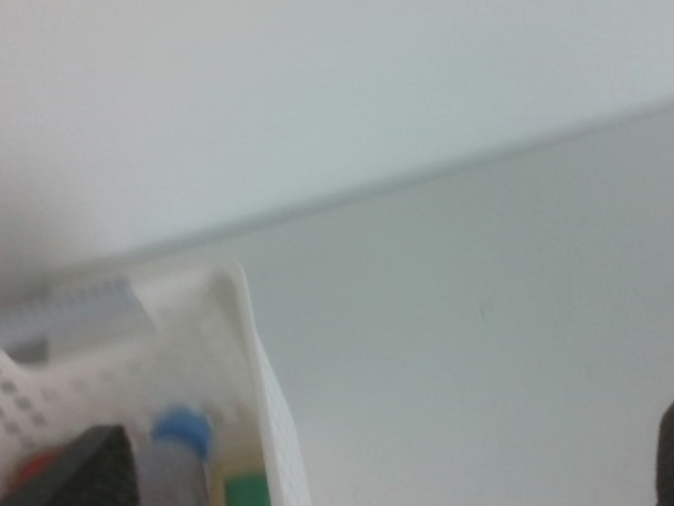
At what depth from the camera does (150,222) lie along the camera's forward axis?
592mm

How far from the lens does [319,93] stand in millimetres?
523

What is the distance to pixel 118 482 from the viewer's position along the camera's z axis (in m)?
0.110

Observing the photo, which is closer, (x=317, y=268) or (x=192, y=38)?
(x=192, y=38)

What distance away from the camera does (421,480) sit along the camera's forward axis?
46.2cm

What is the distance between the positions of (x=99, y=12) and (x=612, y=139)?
1.092ft

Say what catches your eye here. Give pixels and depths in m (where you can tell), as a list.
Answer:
- bin (269, 412): 0.343 m
- green label (247, 503): 0.462 m
- blue-capped bottle (171, 484)

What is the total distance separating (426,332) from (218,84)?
192 mm

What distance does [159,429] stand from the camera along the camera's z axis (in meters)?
0.461

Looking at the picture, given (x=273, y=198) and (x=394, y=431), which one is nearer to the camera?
(x=394, y=431)

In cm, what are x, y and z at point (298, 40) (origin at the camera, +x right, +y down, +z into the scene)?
(-2.2, -12.0, 48.7)

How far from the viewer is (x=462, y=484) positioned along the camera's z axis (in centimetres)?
45.5

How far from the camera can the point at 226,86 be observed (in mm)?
506

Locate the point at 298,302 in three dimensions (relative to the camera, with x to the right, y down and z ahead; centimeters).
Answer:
(-2.5, 3.2, 55.5)

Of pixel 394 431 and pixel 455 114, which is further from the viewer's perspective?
pixel 455 114

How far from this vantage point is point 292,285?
1.853 feet

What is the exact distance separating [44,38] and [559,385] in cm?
33.5

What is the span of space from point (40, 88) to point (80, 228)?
0.122 meters
